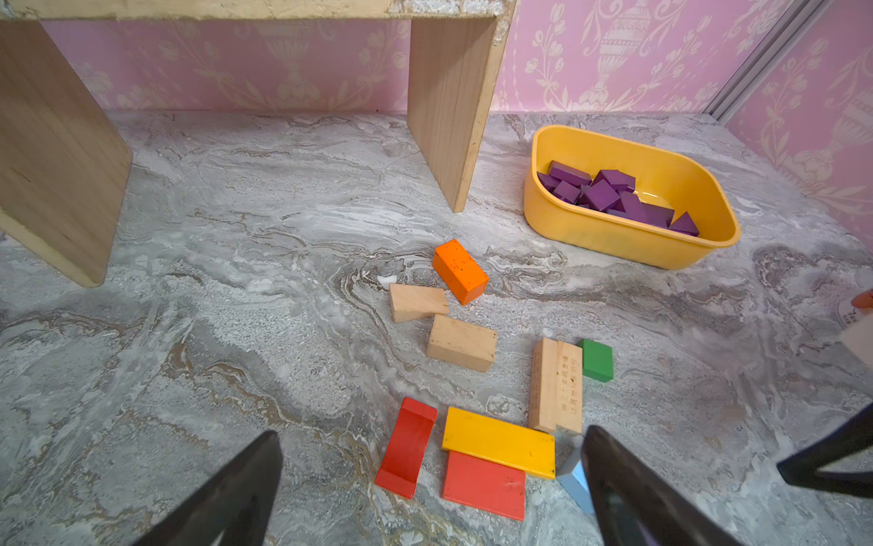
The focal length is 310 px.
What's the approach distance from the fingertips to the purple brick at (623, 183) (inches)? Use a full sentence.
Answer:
Along where the gripper points, the separation between its tips and the purple brick at (623, 183) is 14 in.
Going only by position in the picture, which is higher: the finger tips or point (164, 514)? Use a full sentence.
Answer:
The finger tips are higher in the picture.
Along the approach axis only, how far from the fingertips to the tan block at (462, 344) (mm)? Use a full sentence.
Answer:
Along the tool axis, the tan block at (462, 344) sits beyond the tool tip by 153 mm.
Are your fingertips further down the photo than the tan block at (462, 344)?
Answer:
Yes.
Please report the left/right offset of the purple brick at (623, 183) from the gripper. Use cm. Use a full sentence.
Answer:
In the left-right direction, the purple brick at (623, 183) is displaced from the claw by 25 cm to the right.
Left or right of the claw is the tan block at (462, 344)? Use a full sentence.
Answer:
Aligning the TCP with the tan block at (462, 344) requires a shift to the right.
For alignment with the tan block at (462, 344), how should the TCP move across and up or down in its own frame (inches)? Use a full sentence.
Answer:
The alignment correction needed for the tan block at (462, 344) in the gripper frame is 1 in to the right and 4 in down.
